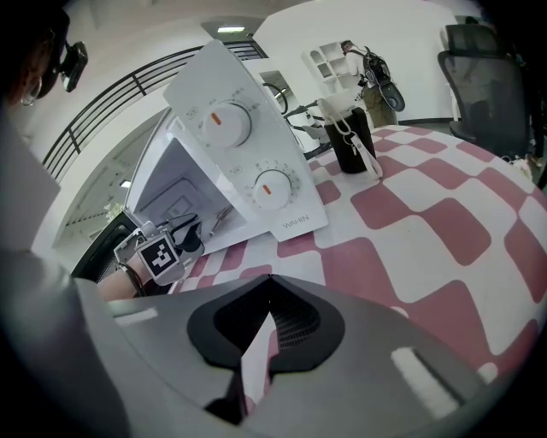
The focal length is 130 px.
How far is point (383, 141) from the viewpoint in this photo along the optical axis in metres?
0.242

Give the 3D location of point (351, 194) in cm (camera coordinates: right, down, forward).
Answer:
(12.8, -3.5, 19.3)

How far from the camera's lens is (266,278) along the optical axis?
9.8cm

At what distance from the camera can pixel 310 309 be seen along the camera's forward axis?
0.203 ft

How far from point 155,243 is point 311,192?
0.741 ft

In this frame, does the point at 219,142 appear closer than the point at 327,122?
Yes

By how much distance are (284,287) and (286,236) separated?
94 mm

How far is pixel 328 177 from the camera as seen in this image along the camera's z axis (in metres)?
0.269

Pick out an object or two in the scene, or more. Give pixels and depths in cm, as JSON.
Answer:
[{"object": "black cup", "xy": [346, 138], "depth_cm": 18.3}]

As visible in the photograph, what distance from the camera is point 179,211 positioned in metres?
0.388

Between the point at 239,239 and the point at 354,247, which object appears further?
the point at 239,239

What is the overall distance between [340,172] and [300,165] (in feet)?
0.619

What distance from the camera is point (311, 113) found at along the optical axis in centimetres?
184.4

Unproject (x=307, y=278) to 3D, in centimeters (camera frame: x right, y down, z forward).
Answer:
(3.9, 7.4, 14.1)

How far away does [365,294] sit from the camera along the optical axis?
3.71 inches

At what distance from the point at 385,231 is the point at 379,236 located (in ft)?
0.033

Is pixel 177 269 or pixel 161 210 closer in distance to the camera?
pixel 177 269

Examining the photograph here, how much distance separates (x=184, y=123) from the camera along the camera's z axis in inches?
3.71
